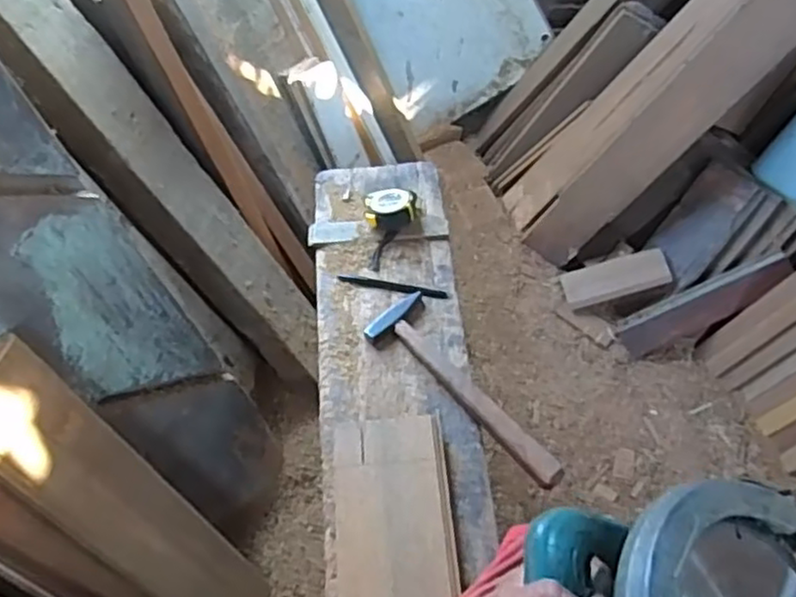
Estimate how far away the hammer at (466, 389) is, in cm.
81.7
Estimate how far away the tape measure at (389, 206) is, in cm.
97.1
